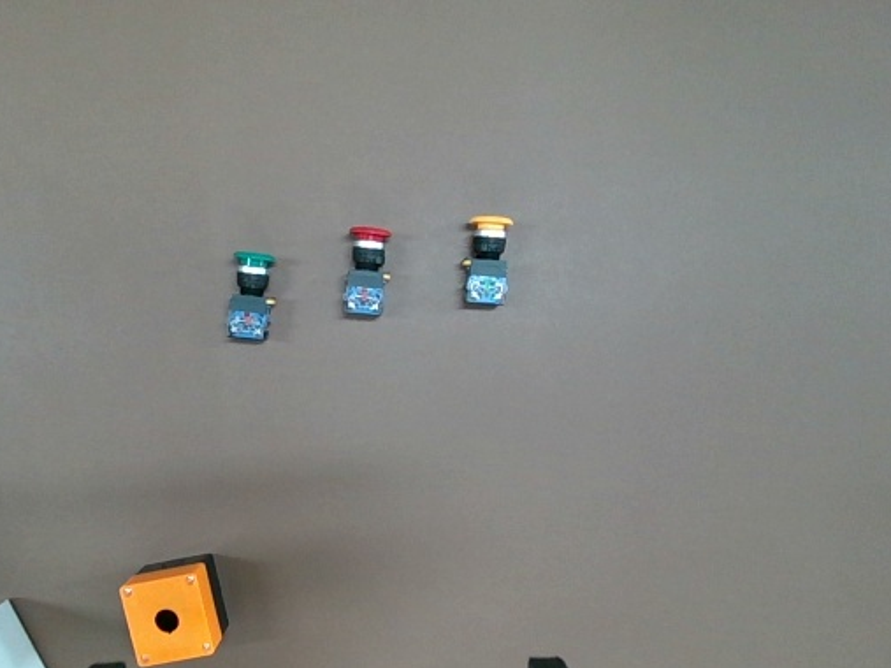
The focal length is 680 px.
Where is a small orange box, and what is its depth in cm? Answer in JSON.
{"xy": [176, 614], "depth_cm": 61.2}
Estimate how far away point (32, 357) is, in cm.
64.9
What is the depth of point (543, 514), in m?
0.658
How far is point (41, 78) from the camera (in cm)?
61.9
